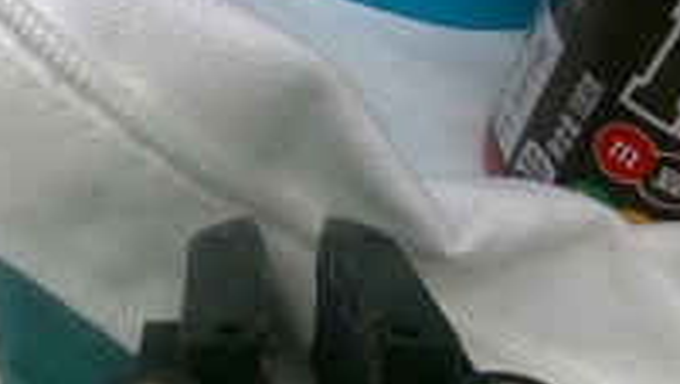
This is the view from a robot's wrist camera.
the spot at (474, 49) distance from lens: 6.8 in
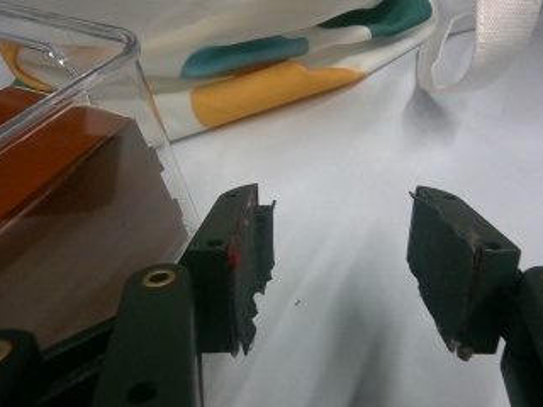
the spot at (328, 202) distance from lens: 6.0 in
